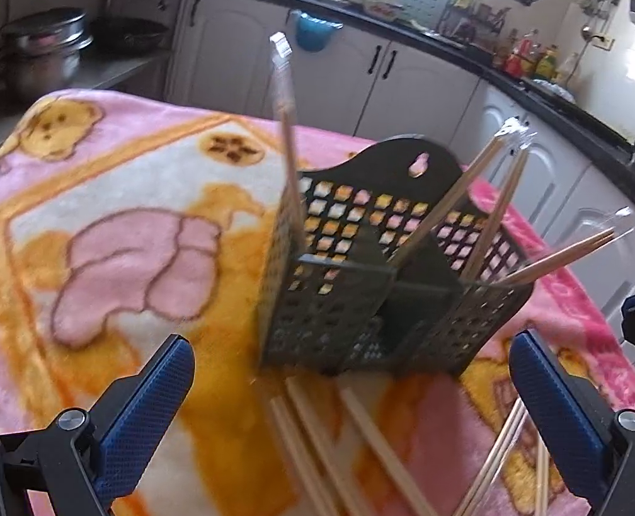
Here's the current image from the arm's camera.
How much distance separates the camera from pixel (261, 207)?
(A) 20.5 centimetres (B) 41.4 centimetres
(B)
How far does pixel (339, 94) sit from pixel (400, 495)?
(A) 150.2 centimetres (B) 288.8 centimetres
(A)
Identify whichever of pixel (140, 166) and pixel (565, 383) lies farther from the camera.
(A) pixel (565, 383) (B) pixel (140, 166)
(B)
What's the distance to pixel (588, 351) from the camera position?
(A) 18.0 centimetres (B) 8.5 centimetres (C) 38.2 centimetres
(C)
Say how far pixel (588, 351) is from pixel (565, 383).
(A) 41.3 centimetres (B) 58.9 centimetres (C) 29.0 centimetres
(A)
